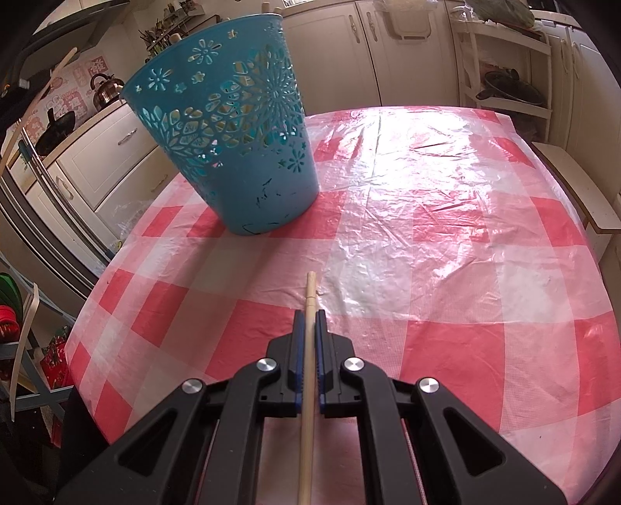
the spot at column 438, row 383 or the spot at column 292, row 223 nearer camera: spot at column 438, row 383
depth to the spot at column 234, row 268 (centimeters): 18.1
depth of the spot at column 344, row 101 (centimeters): 92.3
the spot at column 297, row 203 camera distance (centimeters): 18.9
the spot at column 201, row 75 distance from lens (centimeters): 9.0
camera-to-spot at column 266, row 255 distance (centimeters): 18.0
